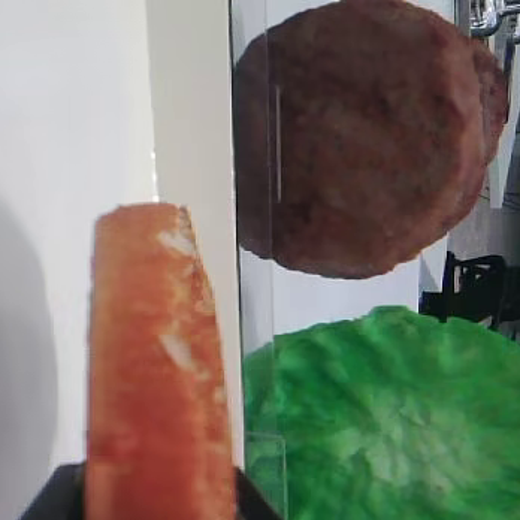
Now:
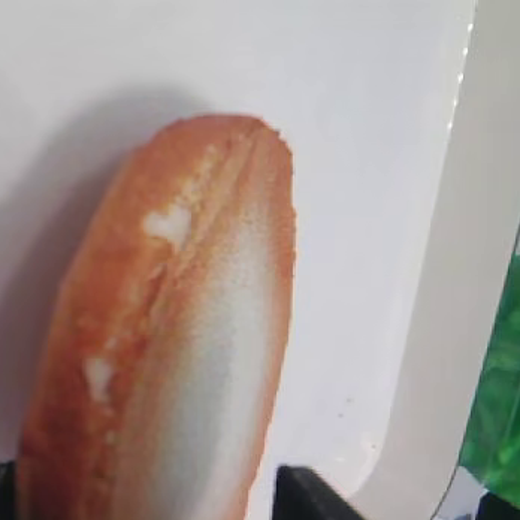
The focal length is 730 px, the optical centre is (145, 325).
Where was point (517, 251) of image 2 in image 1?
[245, 352]
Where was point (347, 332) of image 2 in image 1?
hidden
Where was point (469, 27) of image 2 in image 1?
[154, 167]
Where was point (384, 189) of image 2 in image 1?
hidden
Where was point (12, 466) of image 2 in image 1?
on the gripper
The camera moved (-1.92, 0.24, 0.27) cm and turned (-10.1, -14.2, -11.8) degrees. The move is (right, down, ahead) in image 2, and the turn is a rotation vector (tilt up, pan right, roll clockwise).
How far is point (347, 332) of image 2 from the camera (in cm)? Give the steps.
Match in image 1: hidden, so can't triangulate
Depth ≈ 22.2 cm
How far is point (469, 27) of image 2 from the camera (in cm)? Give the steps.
Match in image 1: (154, 167)
Lens distortion: small
Without the rotation = (154, 167) rotated by (10.1, 14.2, 11.8) degrees = (395, 41)
Shift in x = 395 − 469 = -74 px
Pixels from centre = 395 − 145 = 250 px
Depth = (focal length × move right − pixels from centre × move ahead) / shift = (730 × (-1.92) − 250 × 0.27) / (-74) = (-1401.6 − 67.5) / (-74) = -1469.1 / (-74) = 19.9 cm
